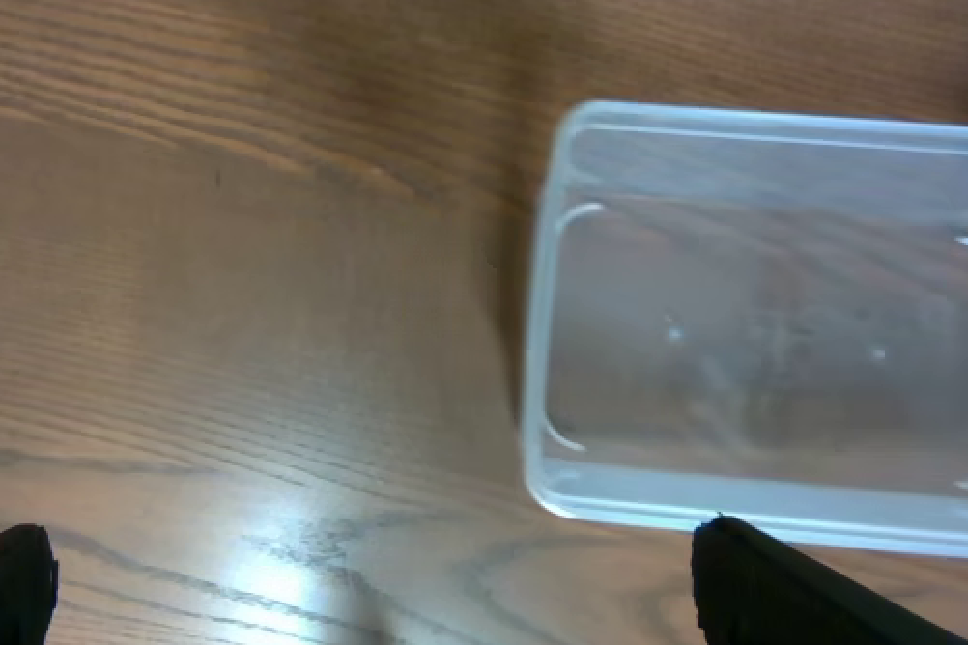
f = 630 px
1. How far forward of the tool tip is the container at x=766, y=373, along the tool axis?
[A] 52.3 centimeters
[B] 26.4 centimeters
[B]
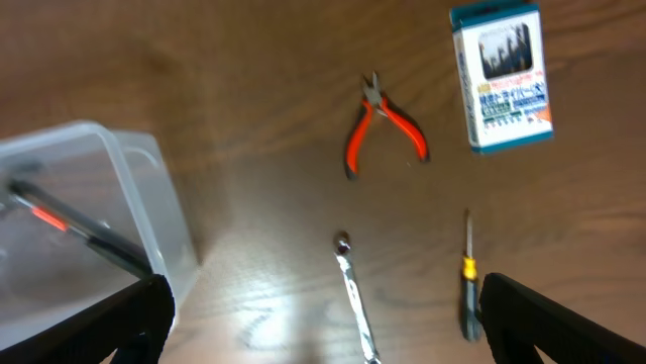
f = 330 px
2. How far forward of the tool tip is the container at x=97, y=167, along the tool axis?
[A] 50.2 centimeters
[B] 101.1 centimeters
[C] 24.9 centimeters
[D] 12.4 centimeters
[C]
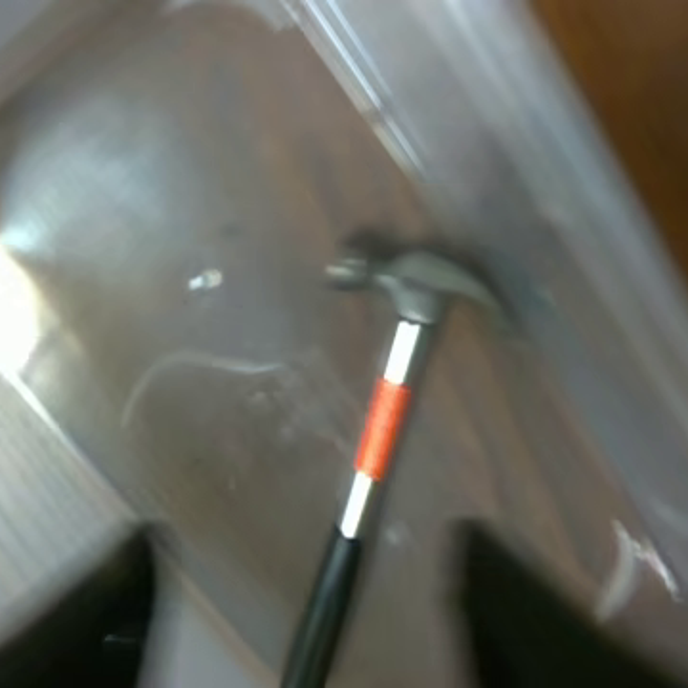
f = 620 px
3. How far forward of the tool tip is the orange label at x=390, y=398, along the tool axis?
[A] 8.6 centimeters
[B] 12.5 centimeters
[B]
